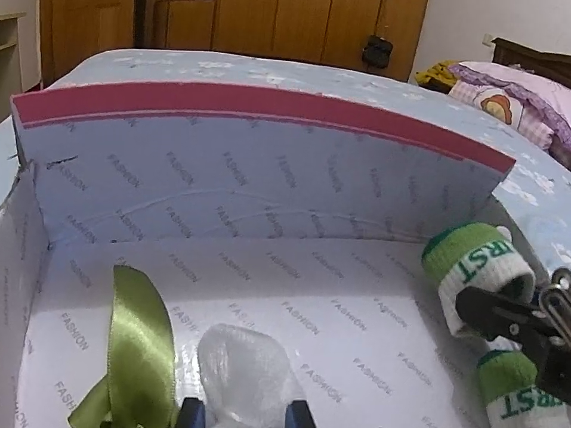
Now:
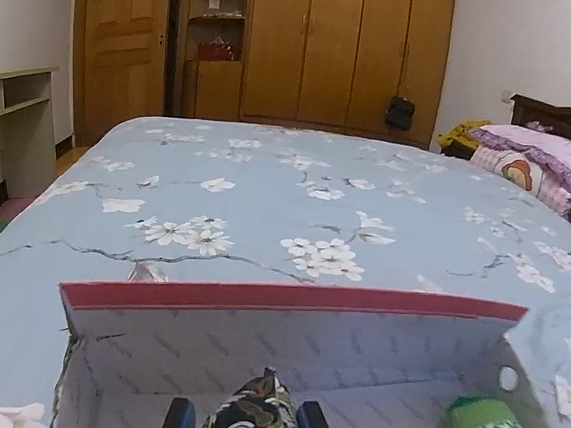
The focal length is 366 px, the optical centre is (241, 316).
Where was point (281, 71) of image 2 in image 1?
[254, 9]
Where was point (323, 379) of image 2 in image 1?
[300, 224]
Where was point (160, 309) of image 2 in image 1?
[115, 118]
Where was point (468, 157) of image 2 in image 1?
[446, 91]
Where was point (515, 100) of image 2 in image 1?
[497, 43]
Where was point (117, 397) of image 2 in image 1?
[71, 249]
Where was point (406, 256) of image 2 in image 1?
hidden
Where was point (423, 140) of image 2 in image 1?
[401, 78]
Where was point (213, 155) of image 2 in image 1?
[183, 72]
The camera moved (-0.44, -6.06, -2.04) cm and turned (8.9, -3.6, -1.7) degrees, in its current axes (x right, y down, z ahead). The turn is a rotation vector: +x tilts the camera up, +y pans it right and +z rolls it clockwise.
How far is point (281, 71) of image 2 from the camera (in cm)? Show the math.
Match in image 1: (254, 9)
Lens distortion: too large to triangulate
Depth by eye ≈ 220.7 cm
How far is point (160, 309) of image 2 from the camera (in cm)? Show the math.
Match in image 1: (115, 118)
Lens distortion: too large to triangulate
Depth by eye ≈ 16.6 cm
